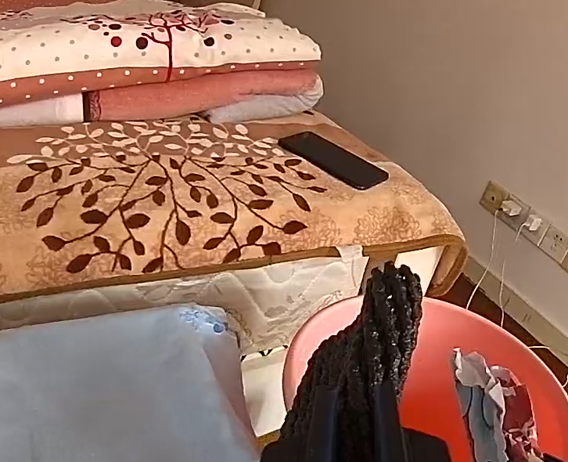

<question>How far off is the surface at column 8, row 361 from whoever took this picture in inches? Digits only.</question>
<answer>11.3</answer>
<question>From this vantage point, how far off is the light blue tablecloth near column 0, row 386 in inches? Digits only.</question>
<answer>10.6</answer>
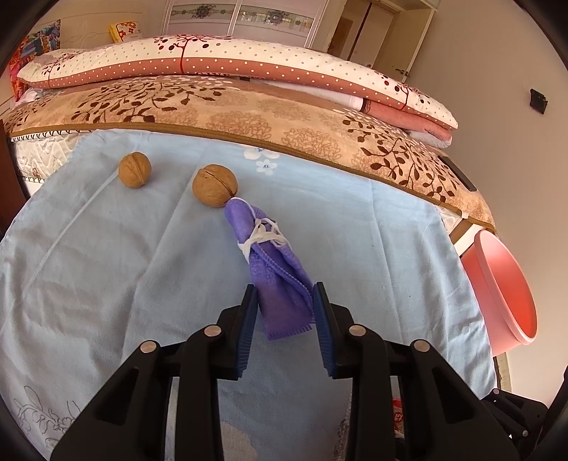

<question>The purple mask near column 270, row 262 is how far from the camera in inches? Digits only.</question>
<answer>4.7</answer>
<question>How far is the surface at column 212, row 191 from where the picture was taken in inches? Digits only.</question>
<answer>6.4</answer>
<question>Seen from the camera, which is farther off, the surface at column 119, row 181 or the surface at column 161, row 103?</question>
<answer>surface at column 161, row 103</answer>
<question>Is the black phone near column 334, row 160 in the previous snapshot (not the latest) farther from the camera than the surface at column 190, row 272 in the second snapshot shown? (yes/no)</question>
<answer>yes</answer>
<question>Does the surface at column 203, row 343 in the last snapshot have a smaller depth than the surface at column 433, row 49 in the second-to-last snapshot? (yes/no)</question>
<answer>yes</answer>
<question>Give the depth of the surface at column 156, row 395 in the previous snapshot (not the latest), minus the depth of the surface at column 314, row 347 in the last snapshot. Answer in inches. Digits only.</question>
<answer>6.8</answer>
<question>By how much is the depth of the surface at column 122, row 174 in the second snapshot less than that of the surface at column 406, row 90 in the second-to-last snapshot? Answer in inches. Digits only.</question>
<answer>61.1</answer>
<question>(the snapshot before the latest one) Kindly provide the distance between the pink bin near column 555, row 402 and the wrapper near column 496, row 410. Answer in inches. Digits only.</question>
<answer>7.2</answer>
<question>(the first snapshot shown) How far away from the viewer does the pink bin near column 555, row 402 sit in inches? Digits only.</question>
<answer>12.5</answer>
